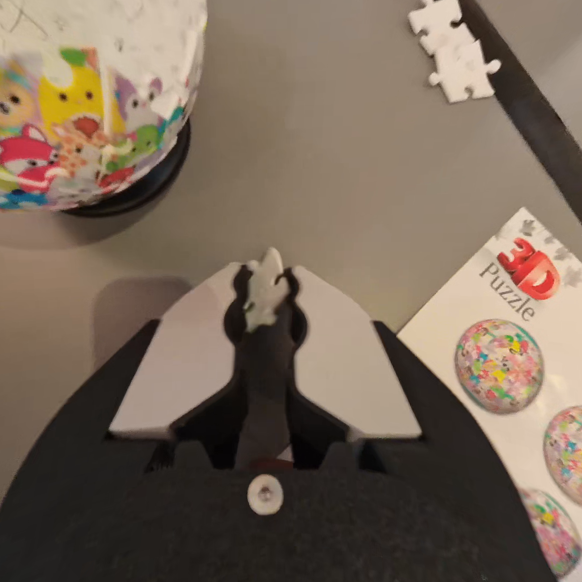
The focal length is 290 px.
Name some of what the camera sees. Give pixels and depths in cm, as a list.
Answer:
- black stand (154, 185): 13.8 cm
- grey bench (316, 133): 15.6 cm

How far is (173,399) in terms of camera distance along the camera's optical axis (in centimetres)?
6.6

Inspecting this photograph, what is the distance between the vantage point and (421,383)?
3.00 inches

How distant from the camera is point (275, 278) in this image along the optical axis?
143 mm

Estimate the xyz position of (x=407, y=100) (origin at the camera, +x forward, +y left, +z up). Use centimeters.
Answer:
(16.3, -6.2, 10.2)

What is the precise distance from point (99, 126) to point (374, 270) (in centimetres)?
12.5

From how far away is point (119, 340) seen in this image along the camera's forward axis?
13.4 centimetres

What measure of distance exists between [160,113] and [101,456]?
0.293ft

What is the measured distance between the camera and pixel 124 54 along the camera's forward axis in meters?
0.067

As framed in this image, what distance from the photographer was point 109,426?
0.060 meters

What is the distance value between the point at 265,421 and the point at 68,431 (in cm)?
9.3

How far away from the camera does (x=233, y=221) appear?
0.147 meters

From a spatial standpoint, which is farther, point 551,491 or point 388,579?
point 551,491

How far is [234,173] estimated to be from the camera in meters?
0.149

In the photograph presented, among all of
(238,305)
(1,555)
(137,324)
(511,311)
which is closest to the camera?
(1,555)

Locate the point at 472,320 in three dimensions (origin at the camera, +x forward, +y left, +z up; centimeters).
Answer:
(15.4, -9.0, -1.5)

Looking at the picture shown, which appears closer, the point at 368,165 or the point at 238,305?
the point at 238,305

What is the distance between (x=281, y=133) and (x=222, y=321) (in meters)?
0.113
